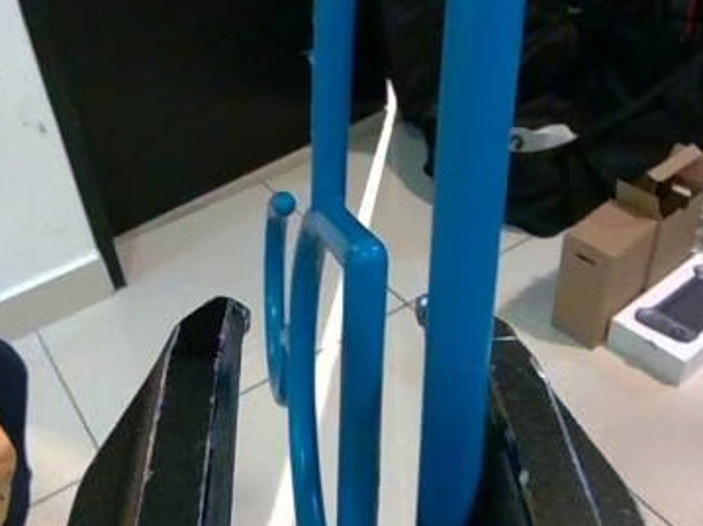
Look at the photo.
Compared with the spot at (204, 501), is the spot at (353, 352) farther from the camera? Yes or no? Yes
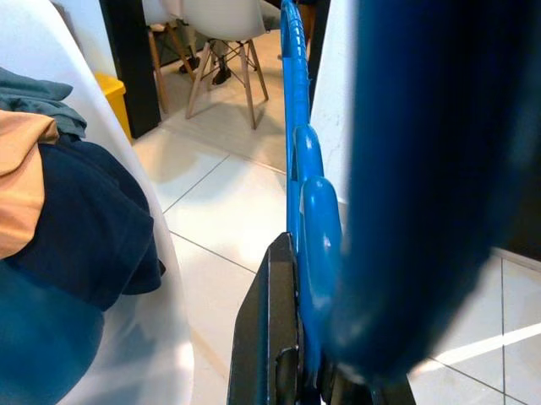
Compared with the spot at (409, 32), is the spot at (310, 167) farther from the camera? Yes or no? Yes
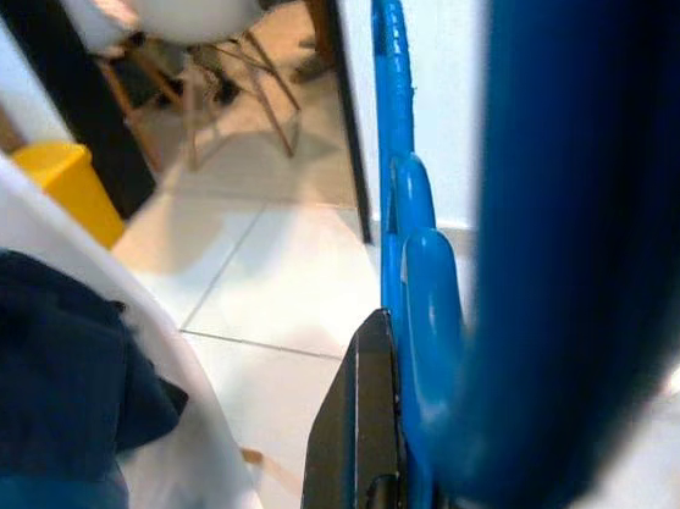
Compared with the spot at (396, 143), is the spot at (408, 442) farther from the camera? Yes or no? No
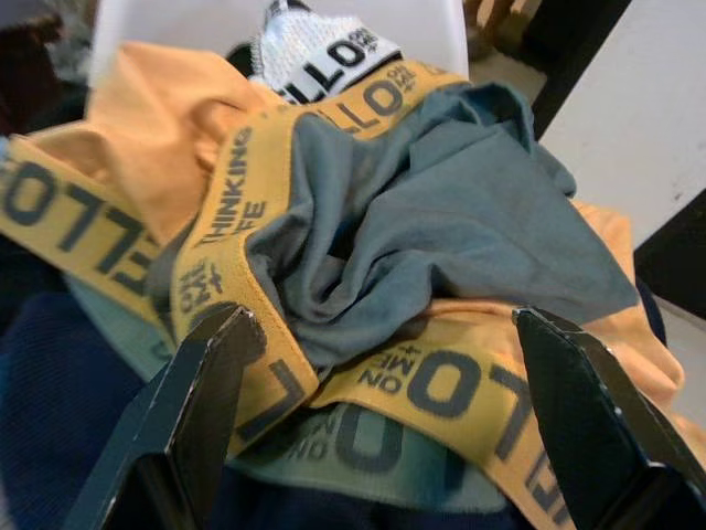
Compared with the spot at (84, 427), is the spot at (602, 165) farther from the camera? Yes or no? Yes
